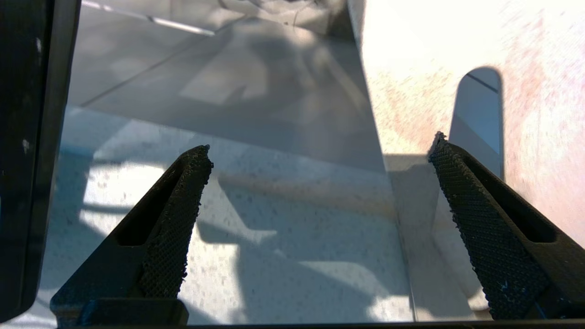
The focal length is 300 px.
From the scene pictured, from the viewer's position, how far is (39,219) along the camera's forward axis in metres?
0.11

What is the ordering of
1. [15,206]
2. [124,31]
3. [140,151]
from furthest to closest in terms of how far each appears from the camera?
1. [124,31]
2. [140,151]
3. [15,206]

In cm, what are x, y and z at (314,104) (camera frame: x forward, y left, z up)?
(31.7, -2.2, 6.6)

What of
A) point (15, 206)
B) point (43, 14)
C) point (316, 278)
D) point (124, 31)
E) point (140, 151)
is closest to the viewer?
point (43, 14)

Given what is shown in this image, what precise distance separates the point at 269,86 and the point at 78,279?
295 millimetres

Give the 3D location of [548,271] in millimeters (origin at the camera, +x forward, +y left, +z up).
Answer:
(65, -57, -23)

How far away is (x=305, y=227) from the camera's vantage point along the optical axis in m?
0.16

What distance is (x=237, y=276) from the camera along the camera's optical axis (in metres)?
0.18

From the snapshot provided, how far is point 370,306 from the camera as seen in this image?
7.67 inches

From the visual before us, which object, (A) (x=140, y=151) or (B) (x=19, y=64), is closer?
(B) (x=19, y=64)

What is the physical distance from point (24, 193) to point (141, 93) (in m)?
0.16

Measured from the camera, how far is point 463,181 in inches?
3.84

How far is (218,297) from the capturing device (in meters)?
0.19

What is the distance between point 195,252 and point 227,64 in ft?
0.88

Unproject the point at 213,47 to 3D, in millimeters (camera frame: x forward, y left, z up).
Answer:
(418, 114, 170)

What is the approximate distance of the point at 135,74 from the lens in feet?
0.91

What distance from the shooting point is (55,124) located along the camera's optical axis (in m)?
0.10

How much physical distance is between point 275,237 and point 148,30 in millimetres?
398

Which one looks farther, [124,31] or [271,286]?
[124,31]

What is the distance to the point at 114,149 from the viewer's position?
14.2cm

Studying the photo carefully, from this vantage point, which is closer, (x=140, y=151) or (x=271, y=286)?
(x=140, y=151)

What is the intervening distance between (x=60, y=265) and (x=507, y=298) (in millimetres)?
219

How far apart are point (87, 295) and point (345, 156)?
197 mm
